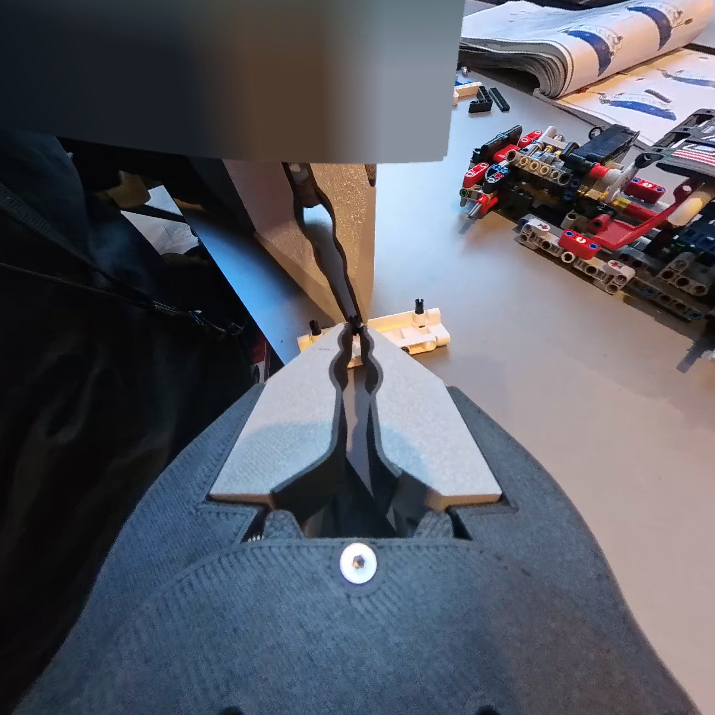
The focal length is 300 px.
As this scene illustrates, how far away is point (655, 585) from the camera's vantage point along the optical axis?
0.396 feet

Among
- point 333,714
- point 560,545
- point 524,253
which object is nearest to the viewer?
point 333,714

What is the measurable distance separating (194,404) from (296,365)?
139 mm

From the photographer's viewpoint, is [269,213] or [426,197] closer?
[269,213]

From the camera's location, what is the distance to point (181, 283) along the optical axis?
0.244m

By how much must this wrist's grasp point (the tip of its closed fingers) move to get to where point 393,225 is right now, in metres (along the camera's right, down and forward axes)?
(0.030, -0.092, 0.089)

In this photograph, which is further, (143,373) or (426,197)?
(426,197)

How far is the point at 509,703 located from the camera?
3.7 cm

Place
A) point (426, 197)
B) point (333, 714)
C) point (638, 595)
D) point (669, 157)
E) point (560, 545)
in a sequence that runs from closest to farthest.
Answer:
point (333, 714), point (560, 545), point (638, 595), point (669, 157), point (426, 197)

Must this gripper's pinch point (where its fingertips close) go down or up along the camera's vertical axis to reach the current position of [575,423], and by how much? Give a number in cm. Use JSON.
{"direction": "down", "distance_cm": 4.8}

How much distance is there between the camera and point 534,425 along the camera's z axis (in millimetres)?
156

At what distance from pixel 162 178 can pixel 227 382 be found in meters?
0.208

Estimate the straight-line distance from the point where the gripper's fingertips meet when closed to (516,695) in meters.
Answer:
0.130

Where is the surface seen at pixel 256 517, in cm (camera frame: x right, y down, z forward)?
(-2.0, 3.2, 6.0)

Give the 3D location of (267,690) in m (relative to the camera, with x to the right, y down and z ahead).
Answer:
(-0.011, 0.042, 0.038)

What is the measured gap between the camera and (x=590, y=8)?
1.419 feet

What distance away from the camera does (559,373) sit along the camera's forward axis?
169 mm

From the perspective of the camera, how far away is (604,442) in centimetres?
14.9

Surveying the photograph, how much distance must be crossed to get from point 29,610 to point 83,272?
169 mm

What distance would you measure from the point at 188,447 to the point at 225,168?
12.8cm

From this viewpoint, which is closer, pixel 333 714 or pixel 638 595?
pixel 333 714

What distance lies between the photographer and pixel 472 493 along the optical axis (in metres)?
0.065

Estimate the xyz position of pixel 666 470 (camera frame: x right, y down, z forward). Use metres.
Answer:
(0.145, 0.053, 0.140)

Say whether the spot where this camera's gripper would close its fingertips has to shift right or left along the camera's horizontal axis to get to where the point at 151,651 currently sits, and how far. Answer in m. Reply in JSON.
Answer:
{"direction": "left", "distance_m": 0.027}

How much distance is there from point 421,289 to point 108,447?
20.6 centimetres

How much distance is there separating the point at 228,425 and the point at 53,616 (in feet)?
0.563

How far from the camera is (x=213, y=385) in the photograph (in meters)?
0.227
